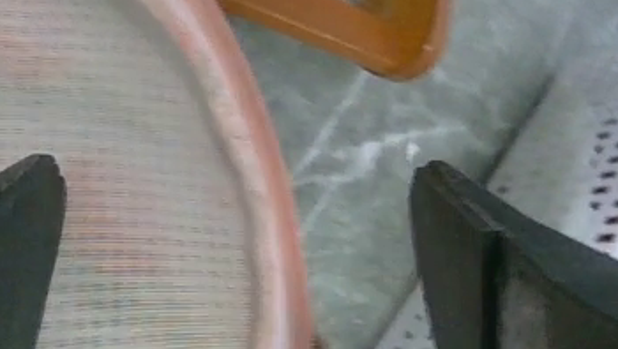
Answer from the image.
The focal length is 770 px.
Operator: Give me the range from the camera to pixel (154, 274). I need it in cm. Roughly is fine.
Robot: Close to 16 cm.
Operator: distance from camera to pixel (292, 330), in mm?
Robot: 157 mm or so.
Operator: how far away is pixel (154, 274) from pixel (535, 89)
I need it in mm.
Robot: 339 mm
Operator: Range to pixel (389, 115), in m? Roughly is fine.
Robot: About 0.35 m from the camera.
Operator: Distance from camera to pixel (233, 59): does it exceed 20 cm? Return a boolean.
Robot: False
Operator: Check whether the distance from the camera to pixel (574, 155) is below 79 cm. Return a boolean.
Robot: True
